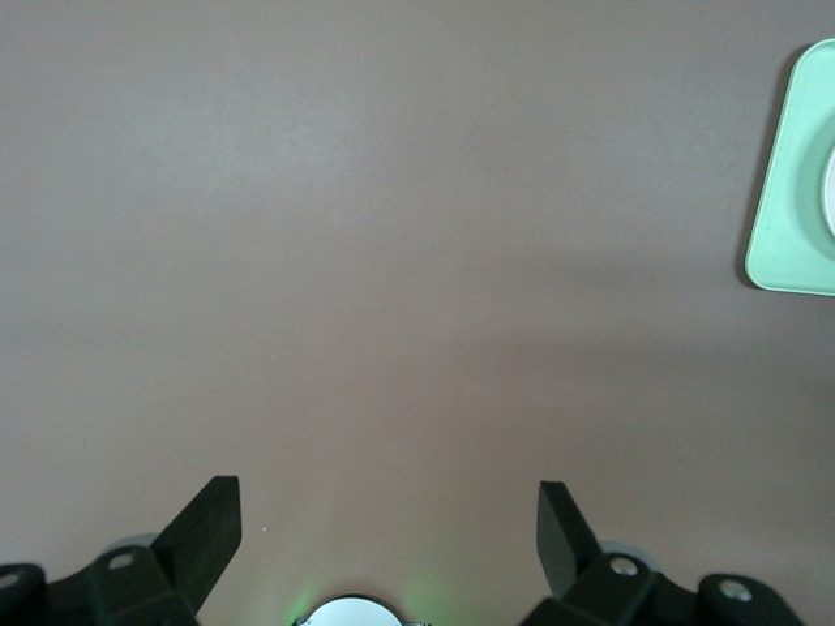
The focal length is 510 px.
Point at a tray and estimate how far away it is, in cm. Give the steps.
Pixel: (789, 257)
Edges: (790, 76), (790, 291)
Span in the image = 291 − 76 = 215 px
Physical span ≈ 23.6 cm
Distance = focal length × physical span / span in the image = 510 × 23.6 / 215 = 56.0 cm
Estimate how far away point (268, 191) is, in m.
0.576
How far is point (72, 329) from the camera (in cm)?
61.5
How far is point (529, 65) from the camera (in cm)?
54.3
